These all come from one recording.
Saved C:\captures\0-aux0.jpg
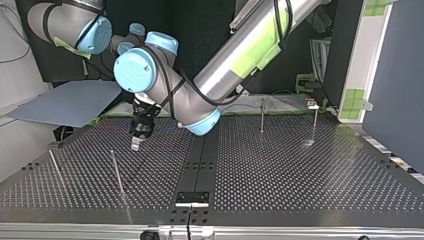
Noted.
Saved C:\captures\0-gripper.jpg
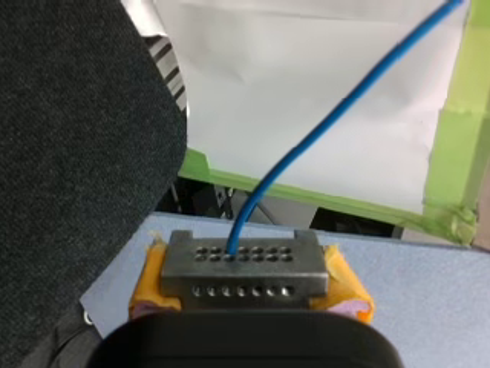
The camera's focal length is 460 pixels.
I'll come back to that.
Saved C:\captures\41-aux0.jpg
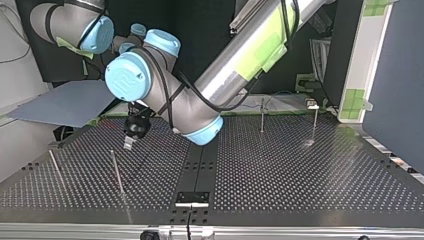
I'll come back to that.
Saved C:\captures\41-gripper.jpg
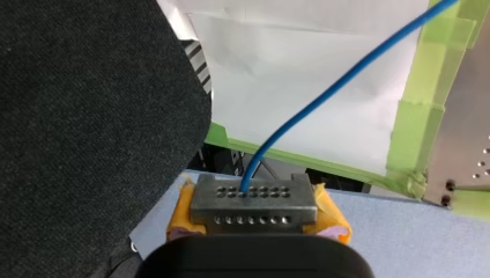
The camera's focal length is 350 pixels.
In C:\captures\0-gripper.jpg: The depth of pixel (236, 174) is 53.8 centimetres.
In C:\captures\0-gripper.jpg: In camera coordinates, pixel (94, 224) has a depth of 44.4 centimetres.
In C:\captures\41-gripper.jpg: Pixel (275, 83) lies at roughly 43.9 centimetres from the camera.
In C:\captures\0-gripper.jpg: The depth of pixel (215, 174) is 55.6 centimetres.
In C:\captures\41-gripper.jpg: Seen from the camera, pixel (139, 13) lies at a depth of 42.8 centimetres.
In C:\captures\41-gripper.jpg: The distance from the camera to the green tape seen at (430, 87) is 33.7 centimetres.
